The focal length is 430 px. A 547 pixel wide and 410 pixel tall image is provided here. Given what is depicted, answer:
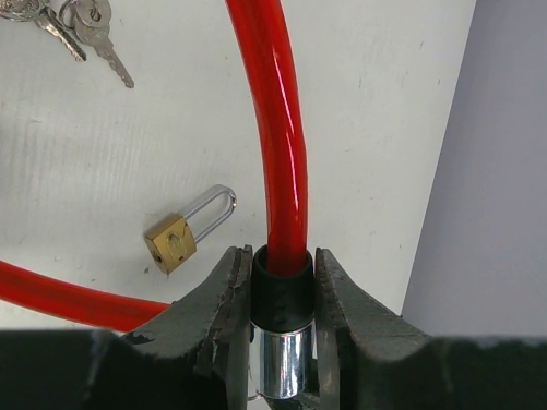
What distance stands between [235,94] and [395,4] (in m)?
0.25

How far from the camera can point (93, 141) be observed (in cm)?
22.7

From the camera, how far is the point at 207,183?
0.30 meters

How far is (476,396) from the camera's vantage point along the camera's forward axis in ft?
0.10

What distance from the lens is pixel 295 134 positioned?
113 millimetres

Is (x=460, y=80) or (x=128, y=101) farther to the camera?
(x=460, y=80)

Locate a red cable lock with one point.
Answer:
(280, 103)

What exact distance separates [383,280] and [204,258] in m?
0.35

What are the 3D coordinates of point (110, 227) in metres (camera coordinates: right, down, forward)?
(-0.093, 0.013, 0.246)

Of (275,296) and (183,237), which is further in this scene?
(183,237)

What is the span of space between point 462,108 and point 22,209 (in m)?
0.64

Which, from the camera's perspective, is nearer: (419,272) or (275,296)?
(275,296)

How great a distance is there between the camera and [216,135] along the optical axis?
29.2 centimetres

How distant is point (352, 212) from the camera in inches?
18.42

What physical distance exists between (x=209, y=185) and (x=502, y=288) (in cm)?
52.2

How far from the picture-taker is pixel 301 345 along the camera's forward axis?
13.0 cm

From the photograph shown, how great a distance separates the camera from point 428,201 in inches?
27.22

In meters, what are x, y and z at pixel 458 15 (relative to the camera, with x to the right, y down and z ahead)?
(0.257, -0.264, 0.584)
